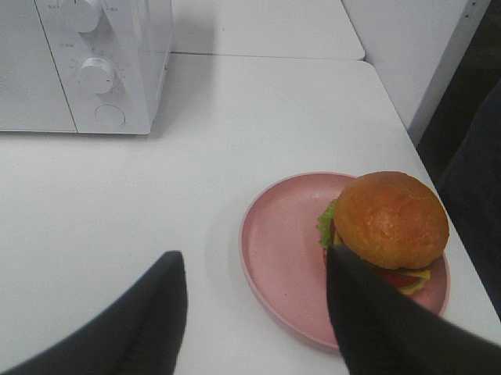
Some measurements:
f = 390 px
1. The round pink plate seen at (282, 250) — left of the gripper or not?
No.
2. Current distance from fingertips to the burger seen at (391, 219), in centimeters?
25.0
3. If we only count the gripper's forward direction, how far is the round pink plate seen at (282, 250) from the fingertips, in centimeters?
26.0
